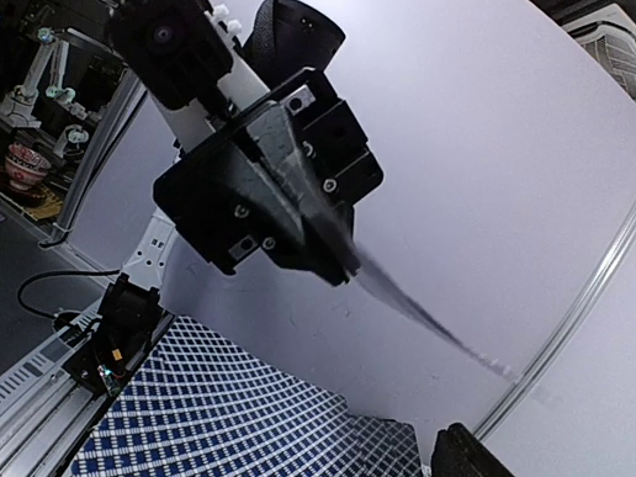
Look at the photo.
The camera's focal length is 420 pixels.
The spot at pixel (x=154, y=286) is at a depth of 21 inches.
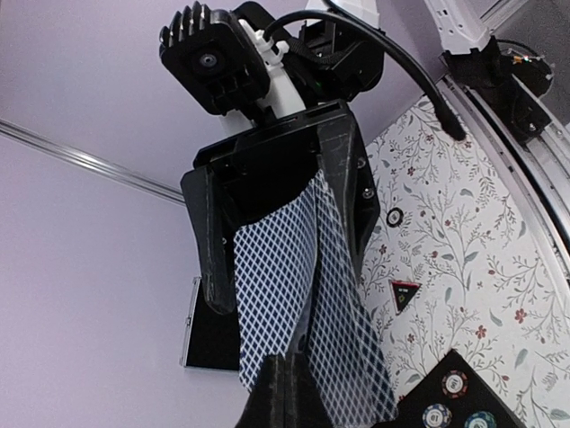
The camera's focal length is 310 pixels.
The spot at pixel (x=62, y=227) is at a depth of 24 inches.
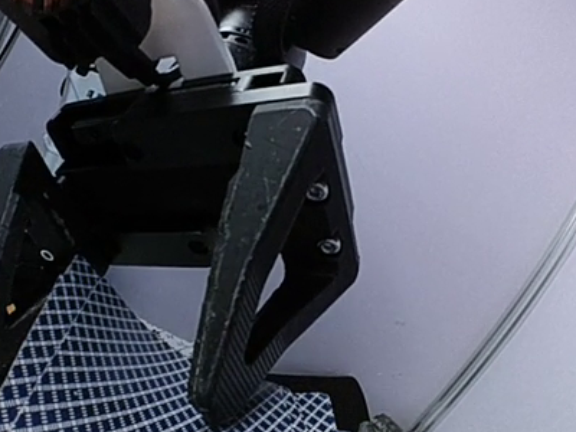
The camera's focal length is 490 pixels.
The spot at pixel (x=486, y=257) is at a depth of 33 inches.
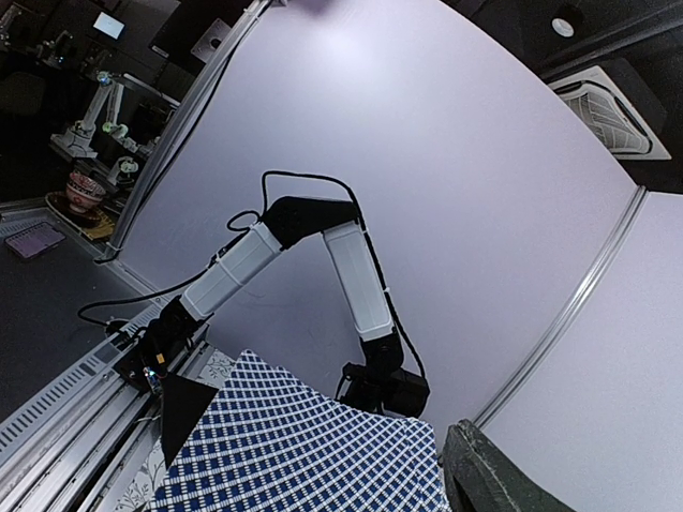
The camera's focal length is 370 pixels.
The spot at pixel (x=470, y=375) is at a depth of 34 inches.
